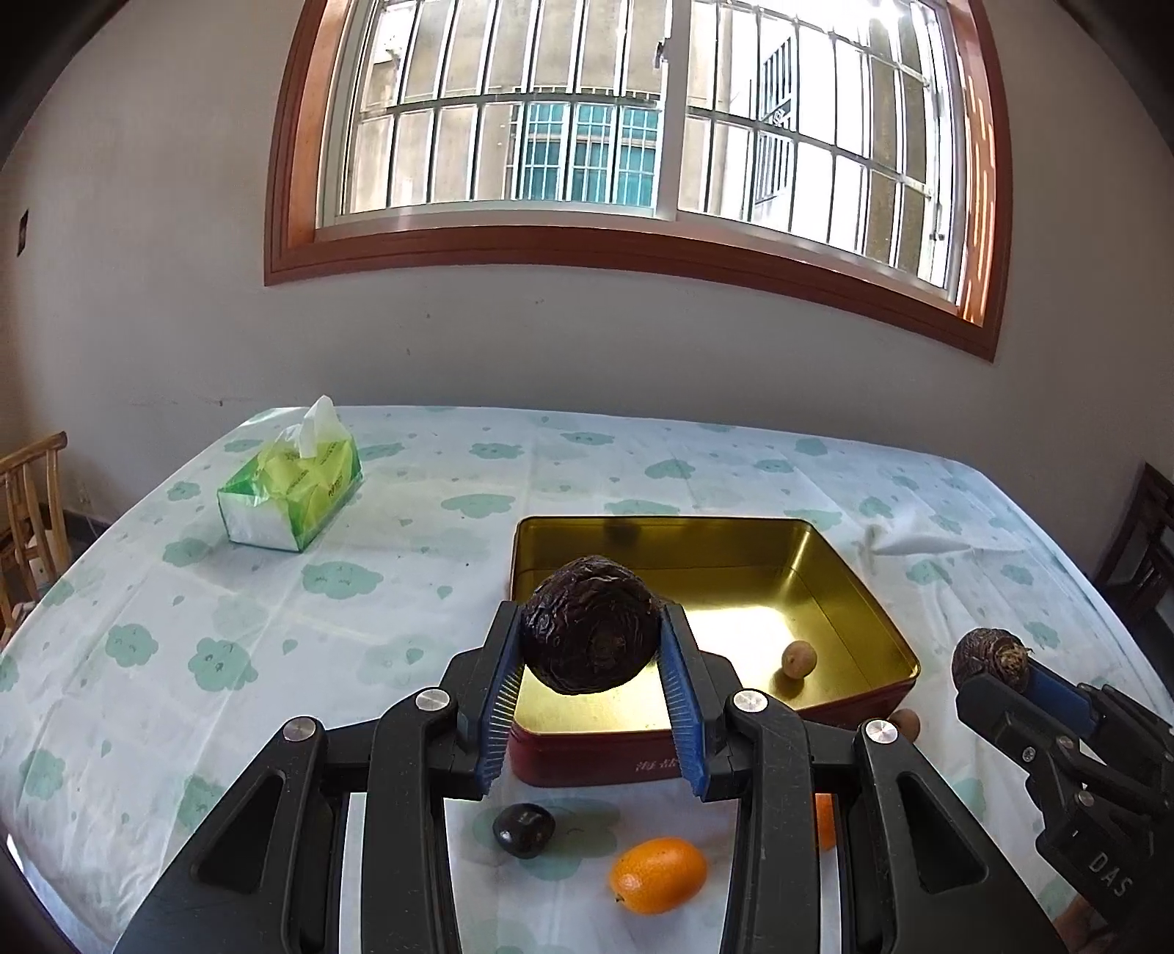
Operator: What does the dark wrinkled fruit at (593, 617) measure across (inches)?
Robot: 1.4
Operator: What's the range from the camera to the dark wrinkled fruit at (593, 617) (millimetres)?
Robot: 107
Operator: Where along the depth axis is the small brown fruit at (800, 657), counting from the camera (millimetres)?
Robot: 250
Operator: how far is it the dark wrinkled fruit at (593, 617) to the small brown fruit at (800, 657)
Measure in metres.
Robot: 0.208
